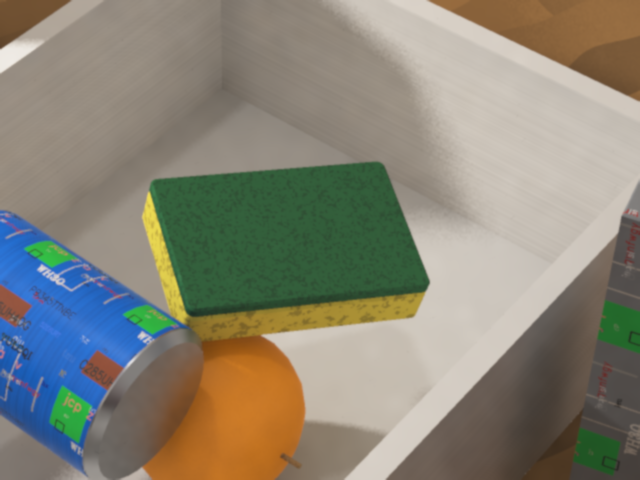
1. How far back from the lens is the spot at column 169, row 380? Give it in inches.
29.9 inches
2. Compute the depth of the sponge at column 283, row 250 in camera coordinates. Give it in inches.
32.3 inches
3. what is distance of the spot at column 119, row 109 to the camera
Give it in inches.
38.7 inches
4. The spot at column 241, row 137 closer than 20 inches to the lens?
no
5. Along the viewing direction, how far away is the spot at column 244, row 166? Give it in inches.
39.9 inches
6. Tell me if the spot at column 247, row 95 is farther away than the spot at column 587, row 154.
yes
7. What distance separates the sponge at column 283, row 250 from the spot at column 169, row 380? Give it in inches.
3.6 inches
